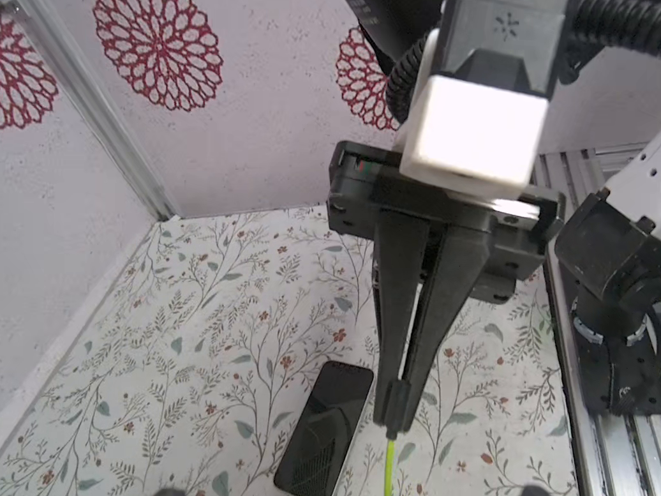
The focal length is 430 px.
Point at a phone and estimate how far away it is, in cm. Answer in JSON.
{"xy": [308, 472], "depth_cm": 44.0}
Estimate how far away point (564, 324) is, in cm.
48.0
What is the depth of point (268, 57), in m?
0.674
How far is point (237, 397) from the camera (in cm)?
53.3
